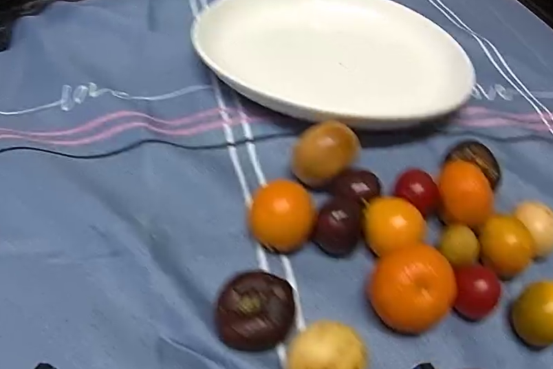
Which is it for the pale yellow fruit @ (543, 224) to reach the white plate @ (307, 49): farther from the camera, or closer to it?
farther
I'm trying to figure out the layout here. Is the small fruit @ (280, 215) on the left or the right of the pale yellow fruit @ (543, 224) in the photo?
left
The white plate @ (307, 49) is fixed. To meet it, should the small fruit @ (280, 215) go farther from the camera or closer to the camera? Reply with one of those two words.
farther
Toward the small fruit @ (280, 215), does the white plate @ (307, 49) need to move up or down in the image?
down
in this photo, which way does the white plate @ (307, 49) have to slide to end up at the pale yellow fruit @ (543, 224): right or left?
right
